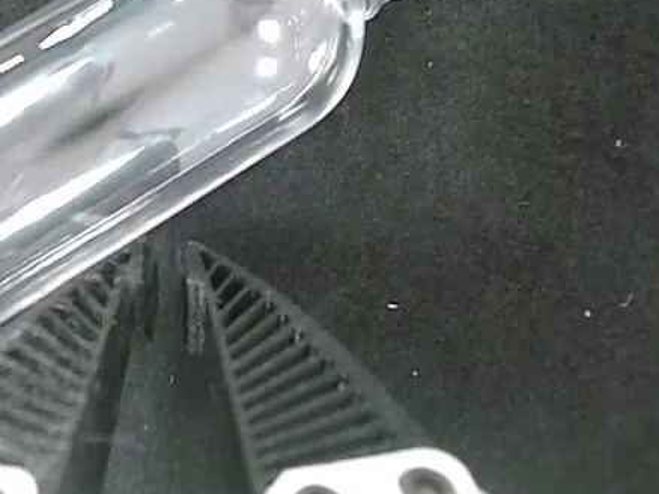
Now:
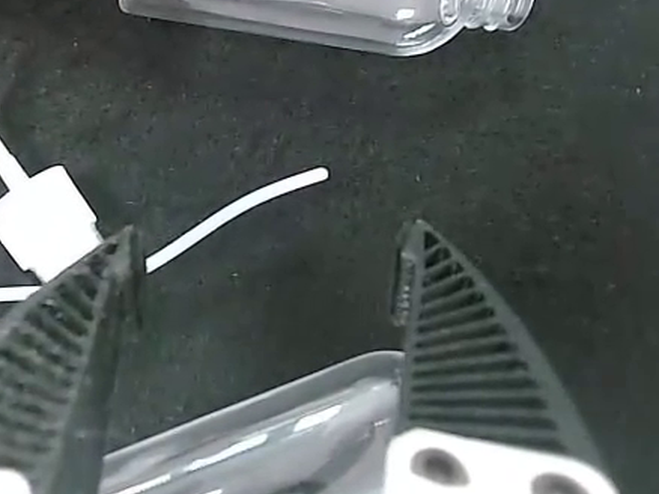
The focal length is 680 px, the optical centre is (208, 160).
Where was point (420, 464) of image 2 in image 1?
on the gripper
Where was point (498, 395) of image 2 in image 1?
on the gripper
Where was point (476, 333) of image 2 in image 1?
on the gripper
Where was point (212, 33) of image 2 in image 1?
out of view
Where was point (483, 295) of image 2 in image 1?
on the gripper
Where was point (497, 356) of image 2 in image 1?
on the gripper
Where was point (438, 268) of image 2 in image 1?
on the gripper
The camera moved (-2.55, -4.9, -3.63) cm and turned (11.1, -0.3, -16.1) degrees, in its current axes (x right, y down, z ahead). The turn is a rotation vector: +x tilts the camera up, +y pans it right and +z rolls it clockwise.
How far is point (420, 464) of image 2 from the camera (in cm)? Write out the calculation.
In image 1: it moves with the camera, so can't triangulate
Depth ≈ 7.8 cm
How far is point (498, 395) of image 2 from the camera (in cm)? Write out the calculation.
In image 1: it moves with the camera, so can't triangulate
Depth ≈ 8.9 cm
